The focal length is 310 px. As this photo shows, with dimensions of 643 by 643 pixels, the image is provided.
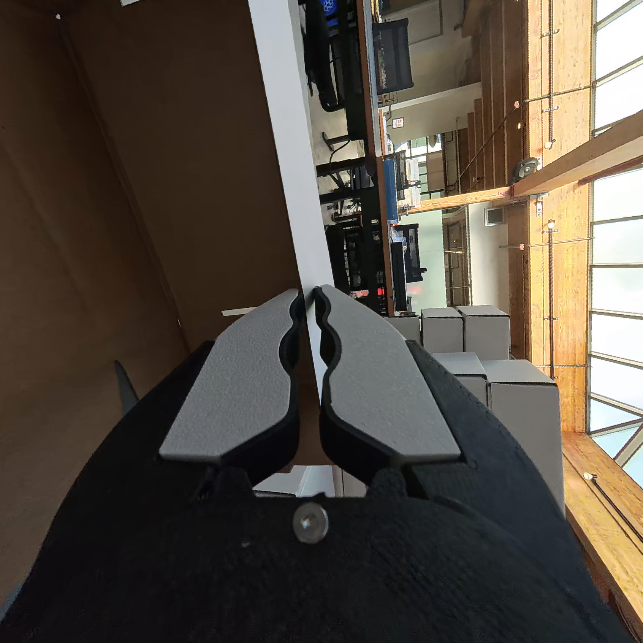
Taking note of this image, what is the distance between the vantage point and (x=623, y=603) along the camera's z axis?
361.4 centimetres

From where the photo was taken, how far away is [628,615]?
3.564 m

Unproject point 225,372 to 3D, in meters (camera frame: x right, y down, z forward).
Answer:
(-0.026, 0.014, 0.083)

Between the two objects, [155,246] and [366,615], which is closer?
[366,615]

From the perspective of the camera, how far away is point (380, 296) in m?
1.839

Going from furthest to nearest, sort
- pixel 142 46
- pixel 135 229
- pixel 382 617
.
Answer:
pixel 135 229 → pixel 142 46 → pixel 382 617

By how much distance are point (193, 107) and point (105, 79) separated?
0.147ft

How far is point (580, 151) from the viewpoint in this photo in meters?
3.558

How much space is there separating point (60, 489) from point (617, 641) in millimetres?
168

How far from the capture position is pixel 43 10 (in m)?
0.119

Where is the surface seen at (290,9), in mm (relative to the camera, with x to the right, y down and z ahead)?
(-51, -512, 477)

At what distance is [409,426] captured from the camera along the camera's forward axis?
0.072m

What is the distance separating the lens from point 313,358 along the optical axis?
147mm

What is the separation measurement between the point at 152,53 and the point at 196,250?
88 millimetres

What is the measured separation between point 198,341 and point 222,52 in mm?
152

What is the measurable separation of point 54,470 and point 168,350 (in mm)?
77

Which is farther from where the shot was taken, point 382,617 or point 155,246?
point 155,246

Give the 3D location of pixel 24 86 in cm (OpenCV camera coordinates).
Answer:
(-11.8, -9.4, 11.3)

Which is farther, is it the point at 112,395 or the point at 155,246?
the point at 155,246

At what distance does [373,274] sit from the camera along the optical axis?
5.825 feet

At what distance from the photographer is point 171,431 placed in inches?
2.69

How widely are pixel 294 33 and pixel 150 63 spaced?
51.2cm

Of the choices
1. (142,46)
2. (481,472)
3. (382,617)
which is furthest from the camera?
(142,46)
